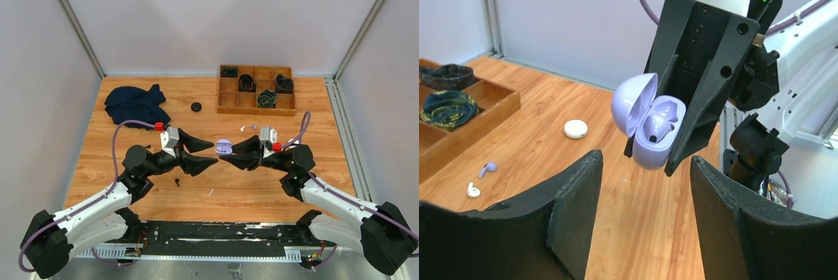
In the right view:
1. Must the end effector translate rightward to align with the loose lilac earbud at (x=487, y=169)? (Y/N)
N
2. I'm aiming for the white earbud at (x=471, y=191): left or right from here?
The answer is left.
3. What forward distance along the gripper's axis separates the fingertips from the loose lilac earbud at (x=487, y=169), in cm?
About 15.1 cm.
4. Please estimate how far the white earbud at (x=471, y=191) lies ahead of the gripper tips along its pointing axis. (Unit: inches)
It's 4.0 in.
